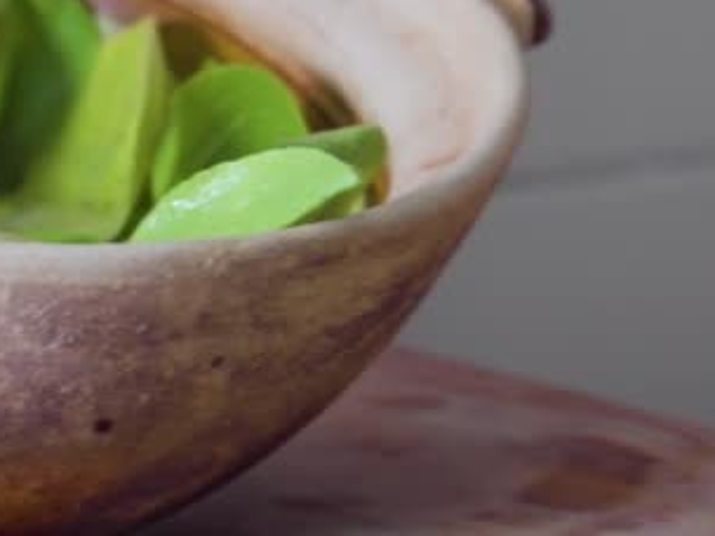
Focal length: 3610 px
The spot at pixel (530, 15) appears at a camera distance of 1.20 metres.
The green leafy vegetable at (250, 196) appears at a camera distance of 1.06 metres.
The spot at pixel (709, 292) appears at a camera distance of 1.77 metres.
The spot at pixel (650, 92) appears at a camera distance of 1.71 metres.
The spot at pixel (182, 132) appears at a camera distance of 1.18 metres.
